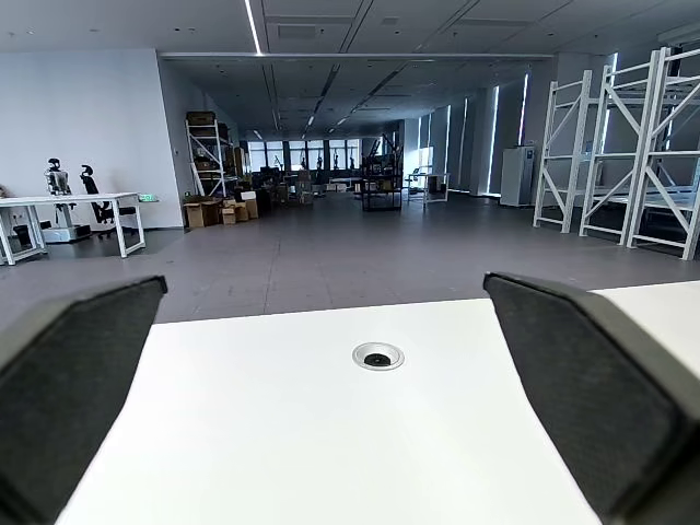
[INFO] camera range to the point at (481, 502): 22.1 cm
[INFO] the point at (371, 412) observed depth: 30.2 cm
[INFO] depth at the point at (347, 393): 32.8 cm
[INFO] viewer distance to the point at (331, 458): 25.5 cm
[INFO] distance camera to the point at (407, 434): 27.7 cm
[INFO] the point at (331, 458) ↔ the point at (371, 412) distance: 6.0 cm
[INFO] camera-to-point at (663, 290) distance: 56.8 cm
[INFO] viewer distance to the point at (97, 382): 6.6 cm
